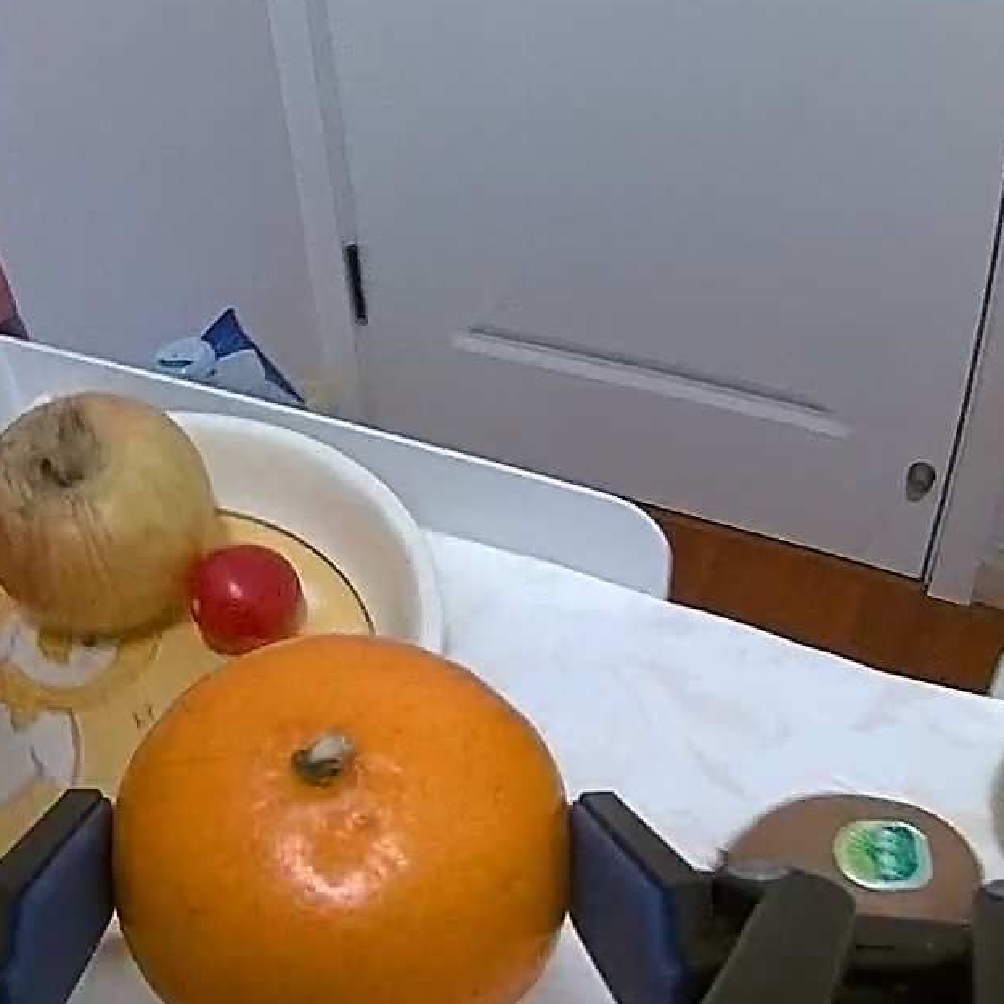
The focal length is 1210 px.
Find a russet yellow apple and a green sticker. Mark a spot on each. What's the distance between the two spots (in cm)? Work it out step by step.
Russet yellow apple: pixel (93, 516), depth ≈ 33.5 cm
Green sticker: pixel (865, 848), depth ≈ 24.7 cm
Difference across the image ≈ 20.3 cm
Depth difference = 33.5 - 24.7 = 8.8 cm
Distance = √(difference across the image² + depth difference²) = √(20.3² + 8.8²) = 22.1 cm
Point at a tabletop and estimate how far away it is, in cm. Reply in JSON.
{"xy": [720, 669], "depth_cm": 33.5}
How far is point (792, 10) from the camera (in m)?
1.004
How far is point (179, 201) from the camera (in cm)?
127.2
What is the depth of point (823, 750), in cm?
30.9
